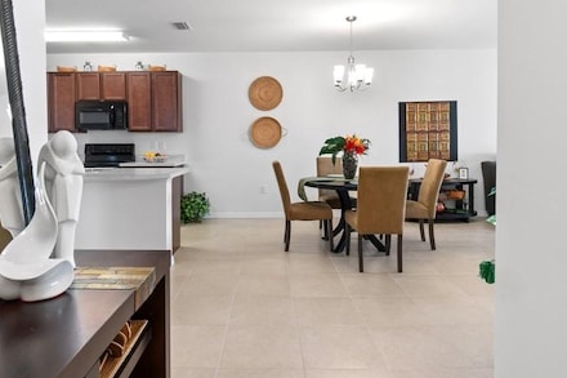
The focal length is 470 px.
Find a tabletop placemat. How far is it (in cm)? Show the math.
Position in the image: (114, 278)
Endpoints: (75, 279), (153, 276)
Size in pixels = sqrt((153 - 75)**2 + (279 - 276)**2) = 78 px
Physical size ~ 31.7 cm
Depth = focal length * physical size / size in pixels = 470 * 31.7 / 78 = 191.0 cm
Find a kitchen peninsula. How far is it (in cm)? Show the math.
Position in the image: (132, 205)
Endpoints: (77, 228), (188, 172)
Size in pixels = sqrt((188 - 77)**2 + (228 - 172)**2) = 124 px
Physical size ~ 115.6 cm
Depth = focal length * physical size / size in pixels = 470 * 115.6 / 124 = 438.2 cm
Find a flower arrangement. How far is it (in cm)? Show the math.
Position in the image: (345, 146)
Endpoints: (321, 147), (369, 145)
Size in pixels = sqrt((369 - 321)**2 + (147 - 145)**2) = 48 px
Physical size ~ 48.2 cm
Depth = focal length * physical size / size in pixels = 470 * 48.2 / 48 = 472.0 cm
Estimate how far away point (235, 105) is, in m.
6.622
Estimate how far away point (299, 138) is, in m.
6.618
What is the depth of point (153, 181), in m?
4.387
